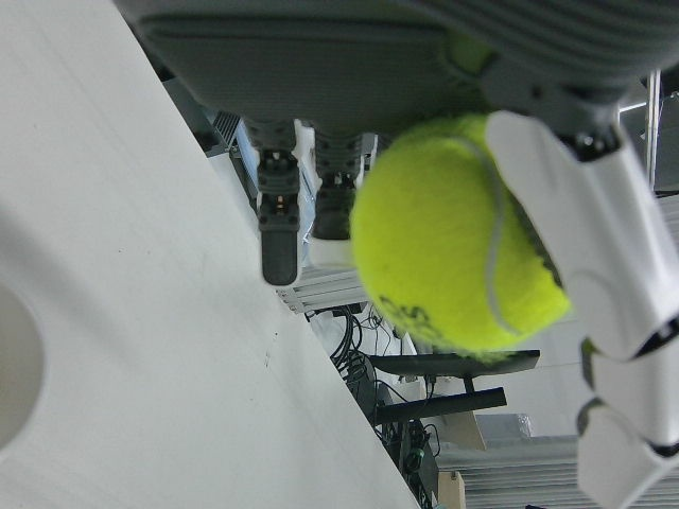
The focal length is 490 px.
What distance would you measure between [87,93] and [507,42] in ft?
1.48

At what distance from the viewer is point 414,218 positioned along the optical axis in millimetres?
101

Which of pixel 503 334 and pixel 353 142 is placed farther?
pixel 353 142

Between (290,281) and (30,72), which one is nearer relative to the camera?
(290,281)

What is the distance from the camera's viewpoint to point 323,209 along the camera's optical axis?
18.2 cm

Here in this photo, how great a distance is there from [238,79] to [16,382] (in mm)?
243

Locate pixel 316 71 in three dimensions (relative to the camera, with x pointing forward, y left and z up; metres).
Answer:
(0.088, 0.004, 0.033)

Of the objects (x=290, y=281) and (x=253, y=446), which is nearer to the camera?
(x=290, y=281)

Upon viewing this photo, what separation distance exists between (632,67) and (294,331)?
0.70 metres

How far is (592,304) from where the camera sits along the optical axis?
8.1 cm

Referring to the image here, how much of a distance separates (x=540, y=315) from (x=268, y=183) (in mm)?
107

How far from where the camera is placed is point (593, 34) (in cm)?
6.1

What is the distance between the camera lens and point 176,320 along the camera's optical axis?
19.09 inches

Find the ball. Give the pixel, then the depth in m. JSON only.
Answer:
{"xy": [457, 232], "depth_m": 0.099}

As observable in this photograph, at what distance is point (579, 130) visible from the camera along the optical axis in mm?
72

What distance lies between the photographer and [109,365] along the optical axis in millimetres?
397

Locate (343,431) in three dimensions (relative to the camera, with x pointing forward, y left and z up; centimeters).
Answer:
(84.7, -0.3, -30.9)

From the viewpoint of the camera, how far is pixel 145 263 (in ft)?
1.50
